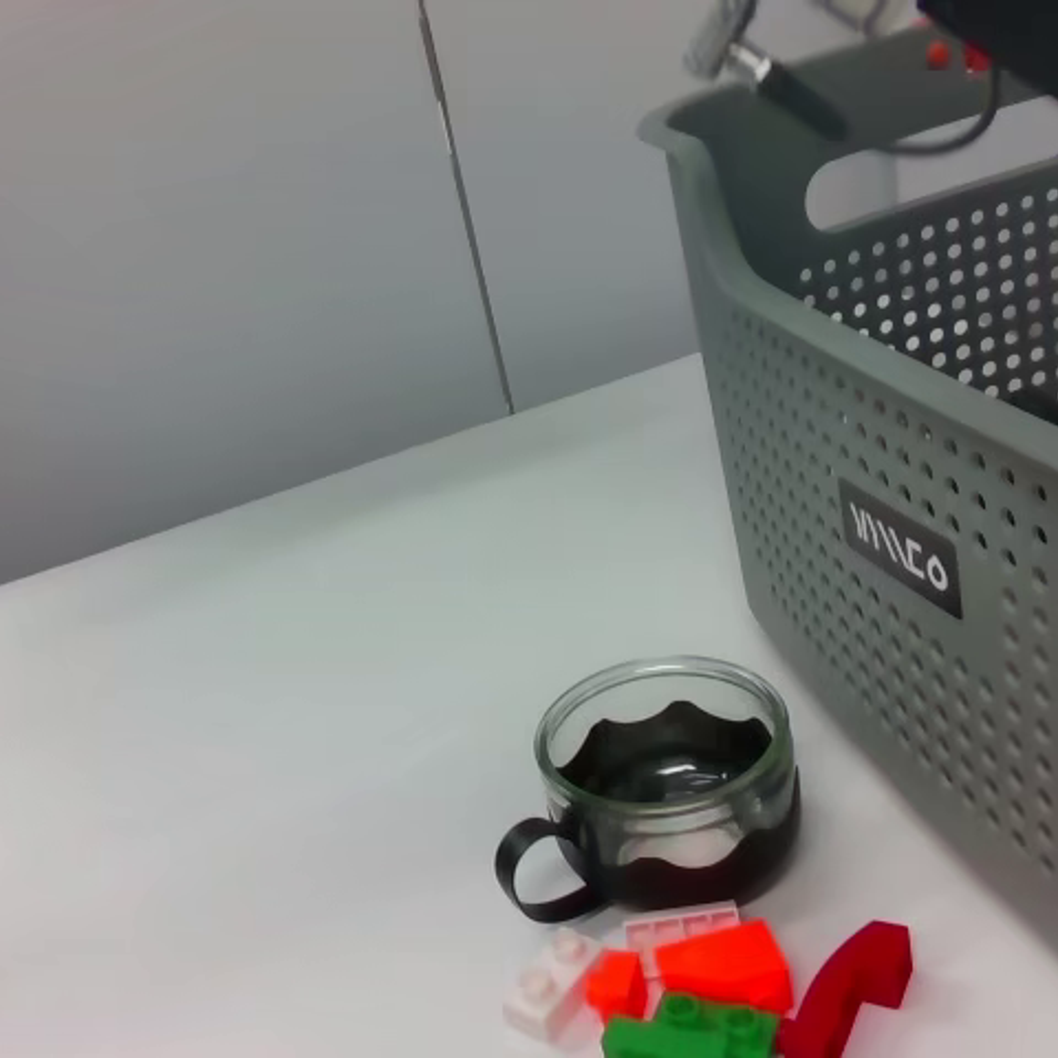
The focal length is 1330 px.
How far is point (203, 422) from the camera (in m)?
0.83
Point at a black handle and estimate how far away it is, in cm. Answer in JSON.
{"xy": [532, 832], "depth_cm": 38.7}
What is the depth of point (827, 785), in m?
0.43
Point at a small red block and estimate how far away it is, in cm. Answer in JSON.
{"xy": [613, 992], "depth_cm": 36.1}
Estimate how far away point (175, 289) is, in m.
0.79
